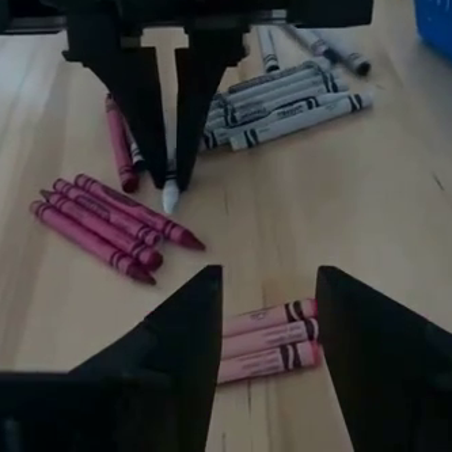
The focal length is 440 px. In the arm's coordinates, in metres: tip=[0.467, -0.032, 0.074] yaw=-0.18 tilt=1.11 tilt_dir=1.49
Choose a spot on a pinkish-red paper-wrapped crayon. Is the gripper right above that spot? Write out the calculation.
Pinkish-red paper-wrapped crayon: pixel (114, 216)
Spot straight below the gripper: (300, 392)
Gap right in the picture ≈ -0.082 m
Gap up in the picture ≈ 0.089 m
Picture right, in the arm's axes = (cos(yaw), sin(yaw)) = (cos(-0.18), sin(-0.18)) = (0.984, -0.179)
Picture up, in the arm's axes = (-sin(yaw), cos(yaw)) = (0.179, 0.984)
Move = gap right × picture right + gap up × picture up = -0.082 × (0.984, -0.179) + 0.089 × (0.179, 0.984) = (-0.065, 0.102) m
Goal = tip + move = (0.467, -0.032) + (-0.065, 0.102) = (0.402, 0.070) m
Length of the move = √((-0.065)² + 0.102²) = 0.121 m
Lined up (within 0.02 m)? 0.121 ≥ 0.02, so no
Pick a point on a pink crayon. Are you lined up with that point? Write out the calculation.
Pink crayon: pixel (299, 310)
Spot straight below the gripper: (300, 392)
Gap right in the picture ≈ 0.003 m
Gap up in the picture ≈ 0.028 m
Picture right, in the arm's axes = (cos(yaw), sin(yaw)) = (cos(-0.18), sin(-0.18)) = (0.984, -0.179)
Picture up, in the arm's axes = (-sin(yaw), cos(yaw)) = (0.179, 0.984)
Move = gap right × picture right + gap up × picture up = 0.003 × (0.984, -0.179) + 0.028 × (0.179, 0.984) = (0.008, 0.027) m
Goal = tip + move = (0.467, -0.032) + (0.008, 0.027) = (0.475, -0.005) m
Length of the move = √(0.008² + 0.027²) = 0.028 m
Lined up (within 0.02 m)? 0.028 ≥ 0.02, so no
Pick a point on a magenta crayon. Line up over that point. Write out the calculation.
Magenta crayon: pixel (174, 232)
Spot straight below the gripper: (300, 392)
Gap right in the picture ≈ -0.051 m
Gap up in the picture ≈ 0.074 m
Picture right, in the arm's axes = (cos(yaw), sin(yaw)) = (cos(-0.18), sin(-0.18)) = (0.984, -0.179)
Picture up, in the arm's axes = (-sin(yaw), cos(yaw)) = (0.179, 0.984)
Move = gap right × picture right + gap up × picture up = -0.051 × (0.984, -0.179) + 0.074 × (0.179, 0.984) = (-0.037, 0.082) m
Goal = tip + move = (0.467, -0.032) + (-0.037, 0.082) = (0.430, 0.050) m
Length of the move = √((-0.037)² + 0.082²) = 0.090 m
Lined up already (within 0.02 m)? 0.090 ≥ 0.02, so no
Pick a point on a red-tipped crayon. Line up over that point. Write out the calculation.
Red-tipped crayon: pixel (82, 215)
Spot straight below the gripper: (300, 392)
Gap right in the picture ≈ -0.101 m
Gap up in the picture ≈ 0.092 m
Picture right, in the arm's axes = (cos(yaw), sin(yaw)) = (cos(-0.18), sin(-0.18)) = (0.984, -0.179)
Picture up, in the arm's axes = (-sin(yaw), cos(yaw)) = (0.179, 0.984)
Move = gap right × picture right + gap up × picture up = -0.101 × (0.984, -0.179) + 0.092 × (0.179, 0.984) = (-0.083, 0.109) m
Goal = tip + move = (0.467, -0.032) + (-0.083, 0.109) = (0.384, 0.077) m
Length of the move = √((-0.083)² + 0.109²) = 0.137 m
Lined up already (within 0.02 m)? 0.137 ≥ 0.02, so no
